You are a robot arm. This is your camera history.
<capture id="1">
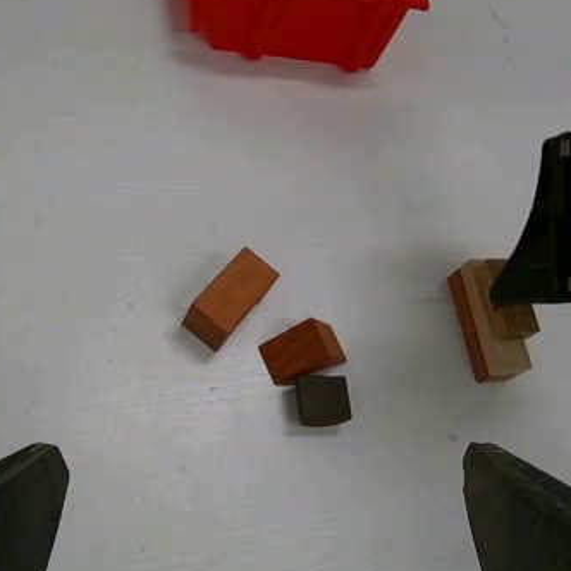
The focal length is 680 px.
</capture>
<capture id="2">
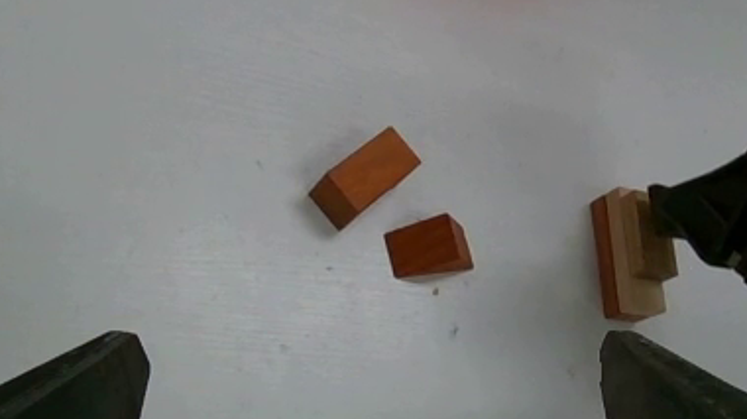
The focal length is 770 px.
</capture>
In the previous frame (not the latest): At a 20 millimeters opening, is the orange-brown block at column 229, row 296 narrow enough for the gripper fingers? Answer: no
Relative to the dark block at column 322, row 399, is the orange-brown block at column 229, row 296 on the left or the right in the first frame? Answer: left
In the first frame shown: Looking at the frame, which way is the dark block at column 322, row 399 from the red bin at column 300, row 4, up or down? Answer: down
